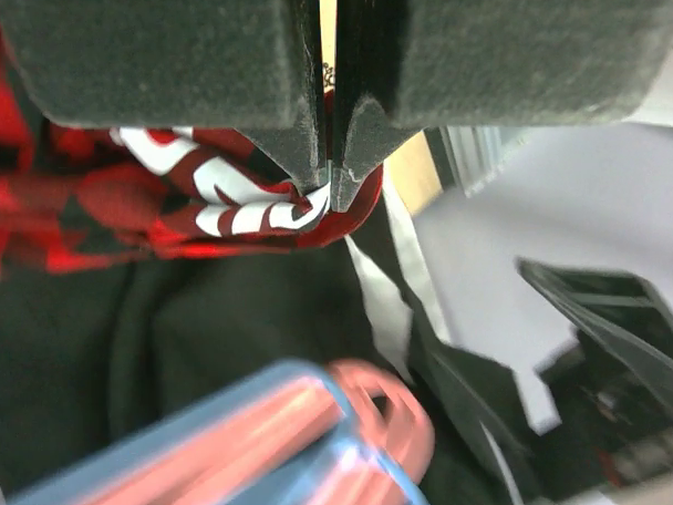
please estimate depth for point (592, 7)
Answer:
0.030 m.
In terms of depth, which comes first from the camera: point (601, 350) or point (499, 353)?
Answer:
Point (601, 350).
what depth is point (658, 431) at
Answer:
0.245 m.
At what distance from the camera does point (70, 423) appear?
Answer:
0.444 m.
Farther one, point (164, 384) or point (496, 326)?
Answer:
Point (496, 326).
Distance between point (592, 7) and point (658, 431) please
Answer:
0.293 m.
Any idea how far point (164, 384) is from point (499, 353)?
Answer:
0.451 m.
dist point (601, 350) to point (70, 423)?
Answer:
0.492 m.
